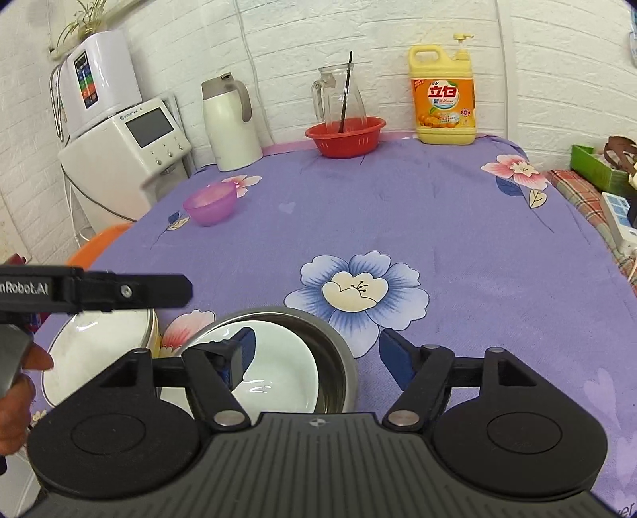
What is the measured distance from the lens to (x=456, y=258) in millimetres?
293

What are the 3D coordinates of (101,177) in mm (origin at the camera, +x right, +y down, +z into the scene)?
(-675, -252, 713)

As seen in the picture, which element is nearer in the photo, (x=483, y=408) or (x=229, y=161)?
(x=483, y=408)

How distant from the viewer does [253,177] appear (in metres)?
0.626

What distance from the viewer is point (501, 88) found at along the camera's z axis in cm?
55.5

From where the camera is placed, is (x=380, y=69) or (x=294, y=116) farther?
(x=294, y=116)

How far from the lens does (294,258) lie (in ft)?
1.160

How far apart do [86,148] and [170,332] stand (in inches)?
30.60

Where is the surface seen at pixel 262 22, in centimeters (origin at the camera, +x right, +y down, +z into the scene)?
(-14.8, -61.8, 58.5)

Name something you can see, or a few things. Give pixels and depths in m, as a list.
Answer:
- white appliance [127,147]: 0.634 m
- steel bowl [339,358]: 0.174 m
- yellow detergent bottle [442,95]: 0.528 m
- white kettle [231,123]: 0.664 m
- pink bowl [209,205]: 0.443 m
- red basin [344,135]: 0.560 m

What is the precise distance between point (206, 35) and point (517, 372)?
0.947 meters

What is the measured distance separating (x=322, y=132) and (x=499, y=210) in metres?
0.468

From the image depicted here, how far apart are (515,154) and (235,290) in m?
0.595

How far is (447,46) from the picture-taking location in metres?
0.522

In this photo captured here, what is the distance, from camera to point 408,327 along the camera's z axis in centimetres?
24.0

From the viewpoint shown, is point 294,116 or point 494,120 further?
point 294,116

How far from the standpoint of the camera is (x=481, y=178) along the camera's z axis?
426 mm

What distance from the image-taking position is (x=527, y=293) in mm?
231
